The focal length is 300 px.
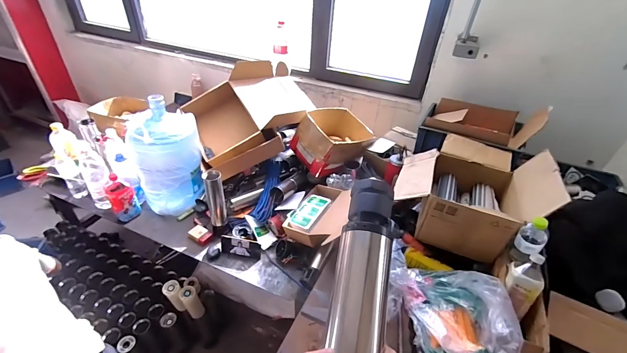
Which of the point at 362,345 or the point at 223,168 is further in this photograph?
the point at 223,168

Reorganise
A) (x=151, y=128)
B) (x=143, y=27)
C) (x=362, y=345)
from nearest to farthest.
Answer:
(x=362, y=345) → (x=151, y=128) → (x=143, y=27)

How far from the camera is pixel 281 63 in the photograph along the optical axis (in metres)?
1.691

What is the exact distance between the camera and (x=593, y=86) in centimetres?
134.0

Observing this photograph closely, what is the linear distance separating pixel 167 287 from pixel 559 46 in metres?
1.884

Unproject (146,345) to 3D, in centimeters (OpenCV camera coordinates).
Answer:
(-84.3, 85.3, 152.8)

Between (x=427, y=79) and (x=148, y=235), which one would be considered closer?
(x=148, y=235)

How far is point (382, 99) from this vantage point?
1.741 m

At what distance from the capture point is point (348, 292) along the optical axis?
330mm

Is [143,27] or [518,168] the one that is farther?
[143,27]

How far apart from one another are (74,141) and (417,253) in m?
1.705

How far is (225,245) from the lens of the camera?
121.4cm

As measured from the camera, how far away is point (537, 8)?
121.4cm

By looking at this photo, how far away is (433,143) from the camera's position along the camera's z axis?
4.164 feet

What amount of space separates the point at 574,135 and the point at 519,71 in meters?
0.453

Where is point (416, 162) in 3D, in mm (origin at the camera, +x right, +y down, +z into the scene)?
(396, -53, 1157)

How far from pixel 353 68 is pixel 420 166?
3.066 feet

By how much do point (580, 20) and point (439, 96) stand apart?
580mm

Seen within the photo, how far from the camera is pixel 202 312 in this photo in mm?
1332

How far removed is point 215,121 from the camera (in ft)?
5.032

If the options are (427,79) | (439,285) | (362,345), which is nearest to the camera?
(362,345)

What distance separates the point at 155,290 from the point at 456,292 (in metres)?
1.285

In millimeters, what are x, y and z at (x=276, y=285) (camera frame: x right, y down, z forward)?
(-135, 399, 1108)
